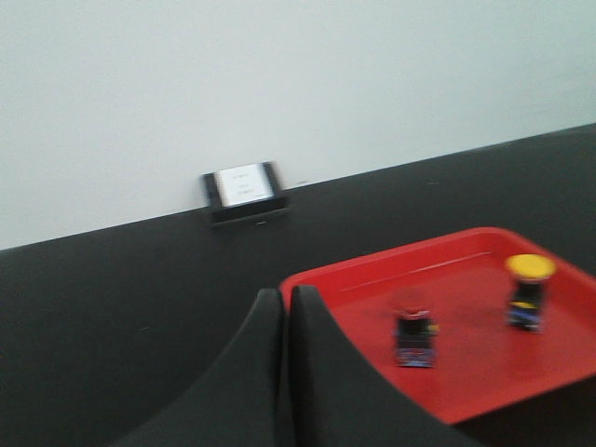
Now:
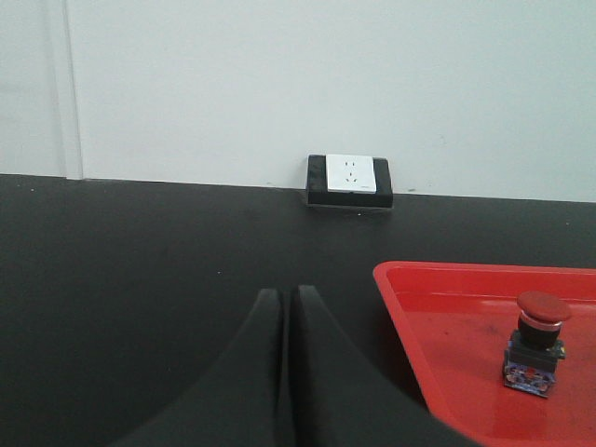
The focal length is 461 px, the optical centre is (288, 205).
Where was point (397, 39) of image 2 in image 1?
[254, 53]
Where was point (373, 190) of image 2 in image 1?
[268, 196]
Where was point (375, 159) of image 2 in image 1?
[265, 164]
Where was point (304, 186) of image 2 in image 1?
[203, 205]
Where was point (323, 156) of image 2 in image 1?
[217, 174]
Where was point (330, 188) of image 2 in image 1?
[228, 205]
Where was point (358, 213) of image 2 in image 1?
[260, 222]
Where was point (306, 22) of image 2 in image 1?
[164, 54]
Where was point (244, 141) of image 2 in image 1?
[134, 177]
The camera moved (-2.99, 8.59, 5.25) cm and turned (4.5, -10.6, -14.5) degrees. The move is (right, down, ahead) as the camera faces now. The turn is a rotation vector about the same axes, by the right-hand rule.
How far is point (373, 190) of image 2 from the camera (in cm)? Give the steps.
In image 1: (268, 196)
Lens distortion: small
Corrected for the turn = (268, 196) rotated by (-4.5, 10.6, 14.5) degrees = (351, 238)
Shift in y = 238 - 190 = 48 px
Pixels from centre = 238 - 205 = 33 px
Depth = (focal length * move down - pixels from centre * move ahead) / shift = (461 * 8.59 - 33 * 5.25) / 48 = (3959.99 - 173.25) / 48 = 3786.74 / 48 = 78.9 cm
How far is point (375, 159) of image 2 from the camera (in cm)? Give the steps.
In image 1: (265, 164)
Lens distortion: small
Corrected for the turn = (265, 164) rotated by (-4.5, 10.6, 14.5) degrees = (356, 206)
Shift in y = 206 - 159 = 47 px
Pixels from centre = 206 - 205 = 1 px
Depth = (focal length * move down - pixels from centre * move ahead) / shift = (461 * 8.59 - 1 * 5.25) / 47 = (3959.99 - 5.25) / 47 = 3954.74 / 47 = 84.1 cm
